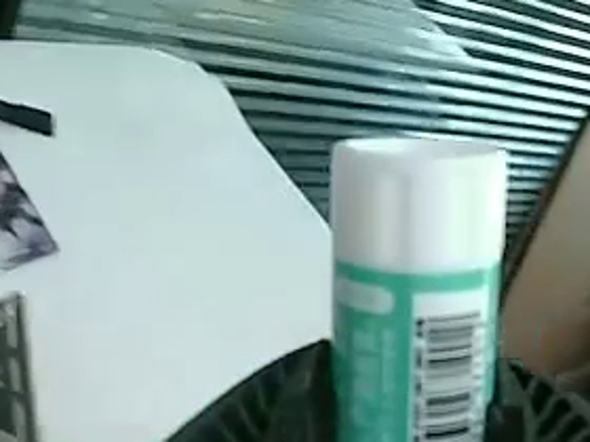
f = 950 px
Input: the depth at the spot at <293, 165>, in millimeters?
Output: 1014 mm.
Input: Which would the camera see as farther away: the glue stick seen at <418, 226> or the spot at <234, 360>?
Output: The spot at <234, 360>.
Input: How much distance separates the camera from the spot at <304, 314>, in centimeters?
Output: 62.6 cm.
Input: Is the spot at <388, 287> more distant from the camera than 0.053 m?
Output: Yep.
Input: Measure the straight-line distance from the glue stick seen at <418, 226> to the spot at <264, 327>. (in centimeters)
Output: 49.1 cm.
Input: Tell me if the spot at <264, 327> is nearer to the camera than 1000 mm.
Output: Yep.
